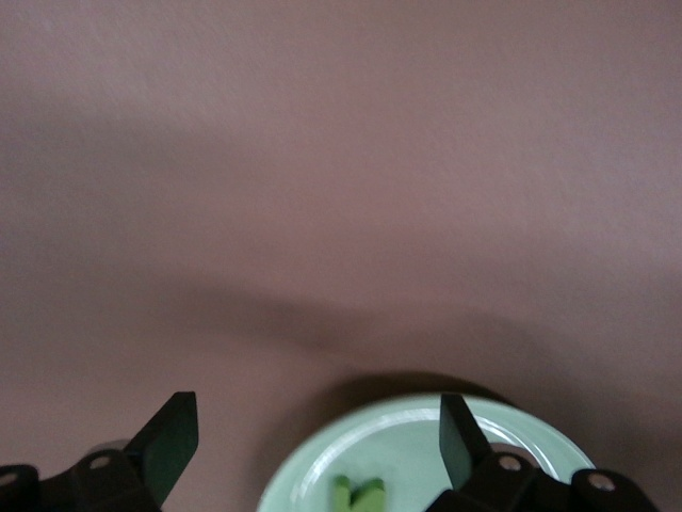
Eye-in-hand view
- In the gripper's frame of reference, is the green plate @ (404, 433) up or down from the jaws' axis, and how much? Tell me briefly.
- Move 4.0 centimetres down.
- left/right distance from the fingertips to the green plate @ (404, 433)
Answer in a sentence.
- The off-center distance of the green plate @ (404, 433) from the gripper centerline is 4.4 centimetres to the right.
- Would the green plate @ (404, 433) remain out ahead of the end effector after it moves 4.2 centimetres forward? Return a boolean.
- true
